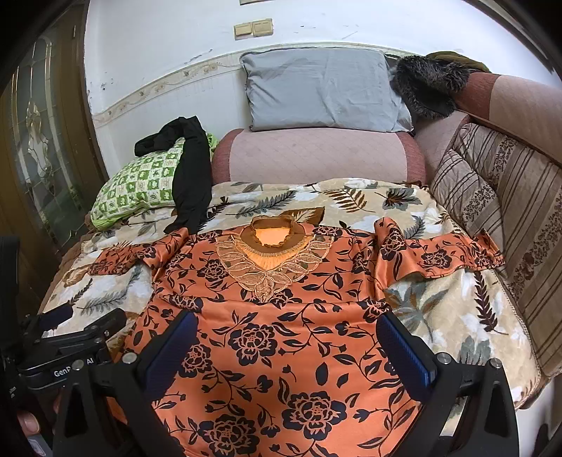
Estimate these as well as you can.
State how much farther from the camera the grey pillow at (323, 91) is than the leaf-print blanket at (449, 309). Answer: 34.4 cm
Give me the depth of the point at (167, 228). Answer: 58.1 cm
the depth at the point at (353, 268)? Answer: 41.0 cm
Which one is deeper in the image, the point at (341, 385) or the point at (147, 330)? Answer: the point at (147, 330)
